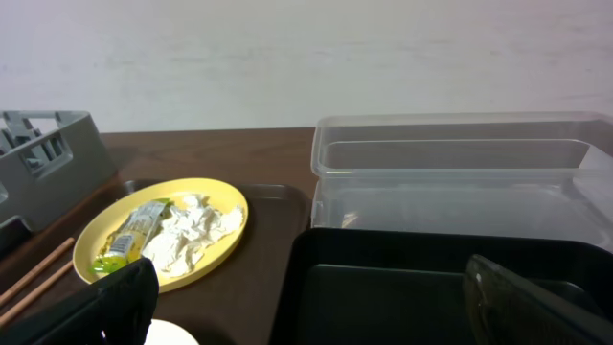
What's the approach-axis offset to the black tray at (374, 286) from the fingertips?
14.7 cm
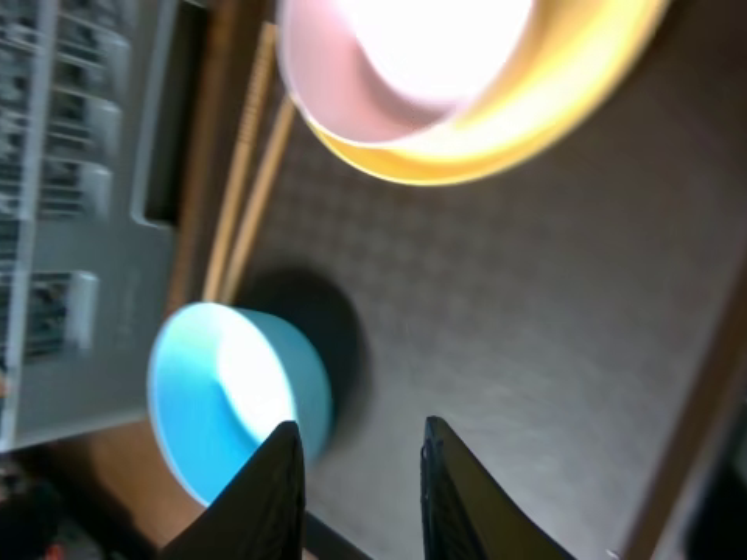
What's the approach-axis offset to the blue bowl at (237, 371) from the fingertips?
20.4 cm
